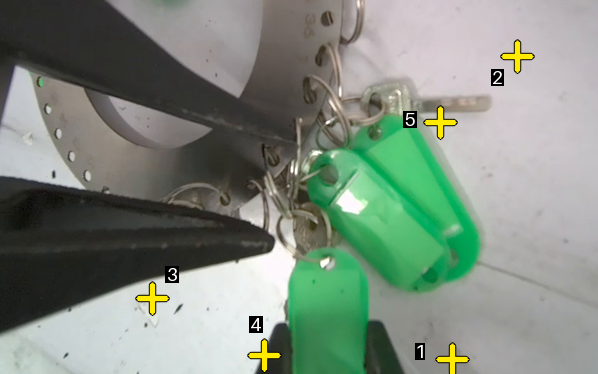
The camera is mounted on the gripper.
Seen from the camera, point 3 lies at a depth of 0.14 meters.
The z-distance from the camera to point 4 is 0.09 meters.
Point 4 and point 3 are 0.08 meters apart.
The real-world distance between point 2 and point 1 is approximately 0.08 meters.
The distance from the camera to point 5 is 0.09 meters.
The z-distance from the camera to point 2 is 0.09 meters.
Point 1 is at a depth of 0.10 meters.
